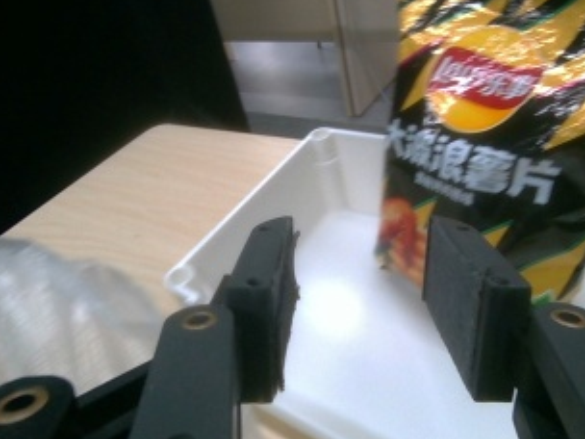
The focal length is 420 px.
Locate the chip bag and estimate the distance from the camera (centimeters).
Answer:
(512,135), 18.9 centimeters

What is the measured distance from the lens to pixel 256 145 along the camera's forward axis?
54.0 cm

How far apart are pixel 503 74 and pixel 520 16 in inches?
1.24

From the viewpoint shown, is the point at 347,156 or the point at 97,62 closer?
the point at 347,156

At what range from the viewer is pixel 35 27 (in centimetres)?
117.9

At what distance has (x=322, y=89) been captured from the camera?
6.783ft

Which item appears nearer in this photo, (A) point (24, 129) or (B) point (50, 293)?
(B) point (50, 293)

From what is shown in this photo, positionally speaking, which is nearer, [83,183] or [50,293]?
[50,293]

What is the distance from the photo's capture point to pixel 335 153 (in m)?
0.37

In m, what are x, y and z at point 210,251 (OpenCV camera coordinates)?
(-0.056, 0.022, 0.293)

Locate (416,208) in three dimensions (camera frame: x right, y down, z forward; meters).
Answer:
(0.075, -0.006, 0.248)

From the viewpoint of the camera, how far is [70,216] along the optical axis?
51.7cm

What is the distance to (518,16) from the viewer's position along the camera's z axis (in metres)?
0.20

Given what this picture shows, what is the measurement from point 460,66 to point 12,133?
130.1cm

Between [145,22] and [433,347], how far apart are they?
140.5 centimetres

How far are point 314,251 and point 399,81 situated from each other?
169 millimetres

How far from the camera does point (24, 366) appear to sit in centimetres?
17.4

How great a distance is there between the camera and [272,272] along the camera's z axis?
0.253 ft
